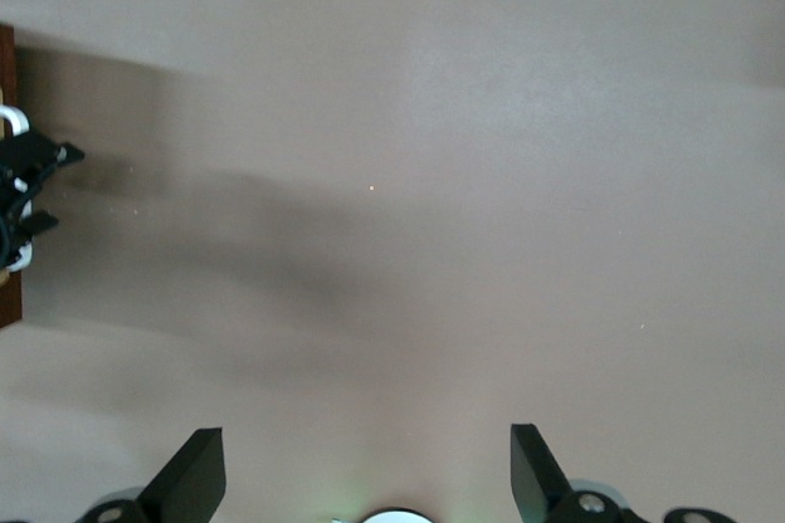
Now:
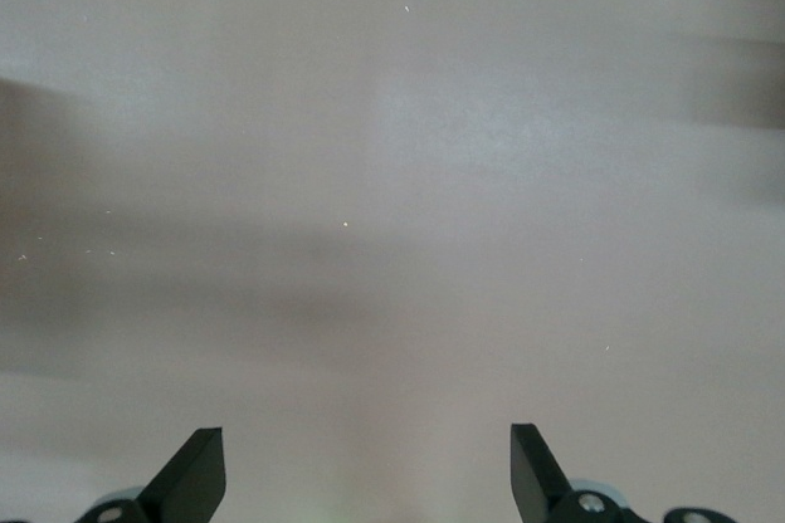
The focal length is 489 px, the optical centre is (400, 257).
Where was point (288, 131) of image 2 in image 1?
[314, 88]
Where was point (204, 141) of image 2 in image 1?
[227, 97]
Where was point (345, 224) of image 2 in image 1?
[371, 187]
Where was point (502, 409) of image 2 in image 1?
[527, 386]
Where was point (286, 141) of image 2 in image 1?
[312, 98]
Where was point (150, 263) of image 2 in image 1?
[173, 223]
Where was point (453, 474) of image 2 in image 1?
[474, 447]
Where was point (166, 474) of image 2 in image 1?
on the gripper
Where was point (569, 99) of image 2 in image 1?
[616, 58]
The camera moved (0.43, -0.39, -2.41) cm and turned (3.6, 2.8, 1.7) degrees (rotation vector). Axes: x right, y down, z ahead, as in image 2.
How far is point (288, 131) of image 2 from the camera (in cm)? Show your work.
Same point in image 1: (314, 88)
Lens distortion: small
With the camera's turn undone = (314, 88) rotated by (-3.6, -2.8, -1.7) degrees = (287, 123)
Shift in y = 123 - 131 = -8 px, too small to triangulate
Depth ~ 61.6 cm
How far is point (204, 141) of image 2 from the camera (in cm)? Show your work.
Same point in image 1: (227, 97)
Lens distortion: small
With the camera's turn undone = (227, 97) rotated by (-3.6, -2.8, -1.7) degrees = (199, 133)
Shift in y = 133 - 141 = -8 px, too small to triangulate
Depth ~ 62.0 cm
